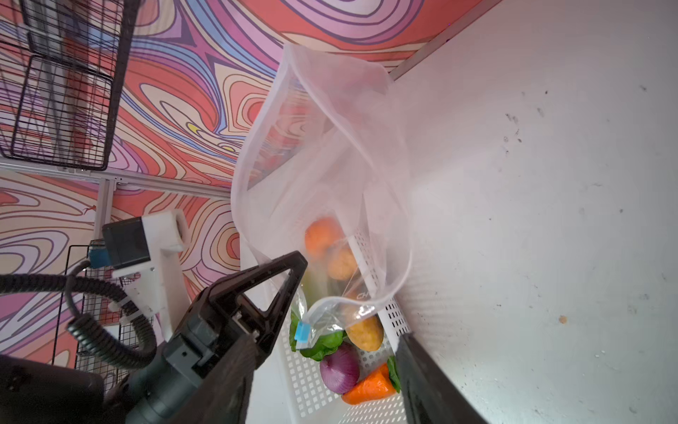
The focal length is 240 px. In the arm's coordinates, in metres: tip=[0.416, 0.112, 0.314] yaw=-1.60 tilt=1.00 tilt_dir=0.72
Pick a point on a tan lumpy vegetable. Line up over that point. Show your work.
Tan lumpy vegetable: pixel (366, 333)
Spot straight below the gripper: (498, 287)
Error right in the picture: about -0.165 m
Error up in the picture: about -0.070 m
Picture right, in the arm's axes = (cos(yaw), sin(yaw)) = (cos(-1.60), sin(-1.60)) = (-0.029, -1.000)
Picture up, in the arm's axes = (-sin(yaw), cos(yaw)) = (1.000, -0.029)
Move = error right * picture right + error up * picture up = -0.165 * (-0.029, -1.000) + (-0.070) * (1.000, -0.029) = (-0.065, 0.167) m
Goal = tip + move = (0.416, 0.112) + (-0.065, 0.167) = (0.351, 0.279) m
Distance to move = sqrt((-0.065)^2 + 0.167^2) = 0.179 m
Lined up to begin with (within 0.02 m)? 0.179 >= 0.02, so no
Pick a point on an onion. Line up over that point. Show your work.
Onion: pixel (340, 370)
Spot straight below the gripper: (498, 287)
Error right in the picture: about -0.222 m
Error up in the picture: about -0.133 m
Picture right, in the arm's axes = (cos(yaw), sin(yaw)) = (cos(-1.60), sin(-1.60)) = (-0.029, -1.000)
Picture up, in the arm's axes = (-sin(yaw), cos(yaw)) = (1.000, -0.029)
Move = error right * picture right + error up * picture up = -0.222 * (-0.029, -1.000) + (-0.133) * (1.000, -0.029) = (-0.127, 0.226) m
Goal = tip + move = (0.416, 0.112) + (-0.127, 0.226) = (0.289, 0.338) m
Distance to move = sqrt((-0.127)^2 + 0.226^2) = 0.259 m
Lined up to begin with (within 0.02 m)? 0.259 >= 0.02, so no
